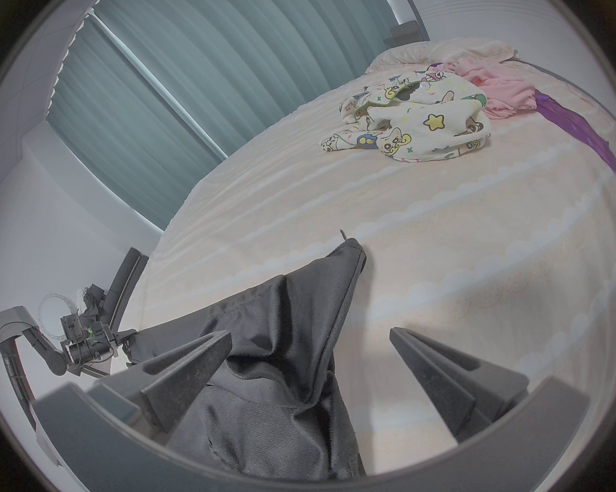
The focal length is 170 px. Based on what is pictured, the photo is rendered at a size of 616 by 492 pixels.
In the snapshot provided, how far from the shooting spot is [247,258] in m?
0.249

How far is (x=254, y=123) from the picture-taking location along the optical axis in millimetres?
1210

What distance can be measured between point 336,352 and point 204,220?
53.4 cm

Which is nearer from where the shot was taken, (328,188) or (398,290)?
(398,290)

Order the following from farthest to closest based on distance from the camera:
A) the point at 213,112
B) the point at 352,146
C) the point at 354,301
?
the point at 213,112 → the point at 352,146 → the point at 354,301

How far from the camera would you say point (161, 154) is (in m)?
1.252

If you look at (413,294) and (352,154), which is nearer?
(413,294)

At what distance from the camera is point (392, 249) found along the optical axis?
0.146 meters

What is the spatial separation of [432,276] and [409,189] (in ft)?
0.332

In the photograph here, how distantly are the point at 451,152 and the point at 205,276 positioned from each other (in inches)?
16.42

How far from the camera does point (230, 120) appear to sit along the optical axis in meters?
1.160

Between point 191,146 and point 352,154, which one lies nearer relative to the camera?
point 352,154

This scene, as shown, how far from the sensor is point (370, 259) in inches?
5.99

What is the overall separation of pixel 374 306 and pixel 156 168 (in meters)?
2.205

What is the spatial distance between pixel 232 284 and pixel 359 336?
0.187 metres

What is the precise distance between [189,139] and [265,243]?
5.524 feet

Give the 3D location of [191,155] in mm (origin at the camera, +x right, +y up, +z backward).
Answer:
(-1094, 853, -1332)

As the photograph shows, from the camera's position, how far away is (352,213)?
19.3cm

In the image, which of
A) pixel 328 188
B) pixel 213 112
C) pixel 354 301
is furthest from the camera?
pixel 213 112

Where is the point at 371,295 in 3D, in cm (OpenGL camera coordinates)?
(5.1, -4.0, -13.4)

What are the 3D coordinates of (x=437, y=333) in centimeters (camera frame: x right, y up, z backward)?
(8.8, -5.9, -9.4)

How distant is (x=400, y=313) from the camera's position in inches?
4.52

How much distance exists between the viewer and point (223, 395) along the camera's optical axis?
125mm
